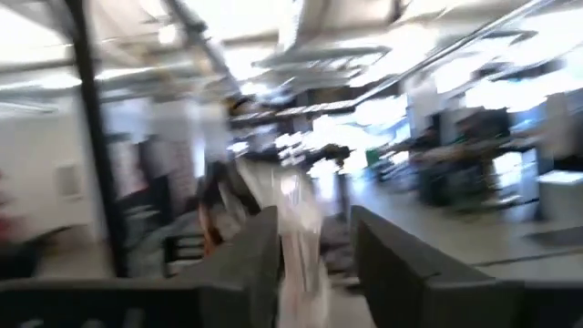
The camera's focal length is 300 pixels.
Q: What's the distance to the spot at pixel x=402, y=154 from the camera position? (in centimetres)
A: Approximately 522.3 cm
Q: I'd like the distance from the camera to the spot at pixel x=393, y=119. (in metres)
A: Approximately 5.390 m
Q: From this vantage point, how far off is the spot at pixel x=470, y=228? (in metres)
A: Approximately 3.692 m
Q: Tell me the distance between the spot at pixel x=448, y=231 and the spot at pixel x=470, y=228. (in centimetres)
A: Approximately 27.9 cm
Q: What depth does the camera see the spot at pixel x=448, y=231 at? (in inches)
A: Approximately 145.5 in
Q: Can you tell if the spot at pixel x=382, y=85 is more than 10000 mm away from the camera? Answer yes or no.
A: No
